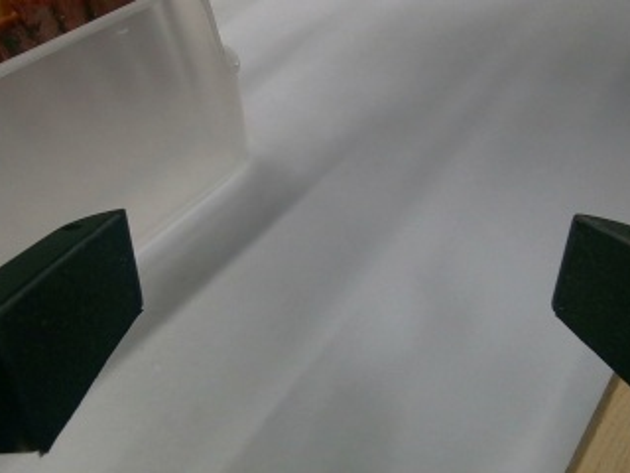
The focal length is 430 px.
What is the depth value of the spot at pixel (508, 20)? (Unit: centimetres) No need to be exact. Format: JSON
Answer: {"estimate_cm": 28}
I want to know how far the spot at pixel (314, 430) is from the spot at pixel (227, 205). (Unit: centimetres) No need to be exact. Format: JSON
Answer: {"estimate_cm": 11}
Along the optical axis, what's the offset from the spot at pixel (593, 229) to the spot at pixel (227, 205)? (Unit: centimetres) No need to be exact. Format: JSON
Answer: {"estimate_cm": 12}
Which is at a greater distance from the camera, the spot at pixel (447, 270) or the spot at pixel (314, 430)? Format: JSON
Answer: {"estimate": "spot at pixel (447, 270)"}
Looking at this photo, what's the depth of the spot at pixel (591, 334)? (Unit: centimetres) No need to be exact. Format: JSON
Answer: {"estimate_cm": 8}
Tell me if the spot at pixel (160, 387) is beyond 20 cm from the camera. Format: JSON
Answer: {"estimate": false}
